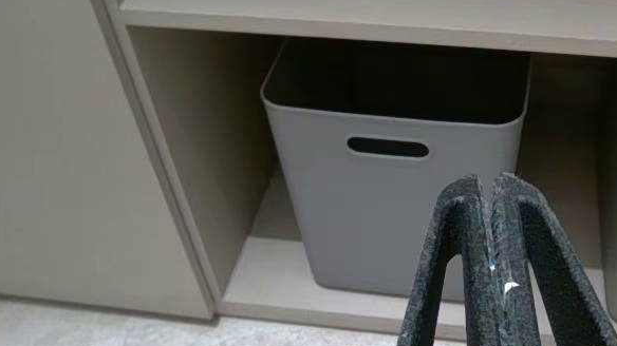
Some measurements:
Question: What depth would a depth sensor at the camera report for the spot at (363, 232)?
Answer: roughly 776 mm

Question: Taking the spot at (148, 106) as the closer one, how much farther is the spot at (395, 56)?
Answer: roughly 186 mm

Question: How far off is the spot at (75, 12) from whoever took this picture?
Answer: roughly 602 mm

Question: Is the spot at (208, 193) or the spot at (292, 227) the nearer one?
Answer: the spot at (208, 193)

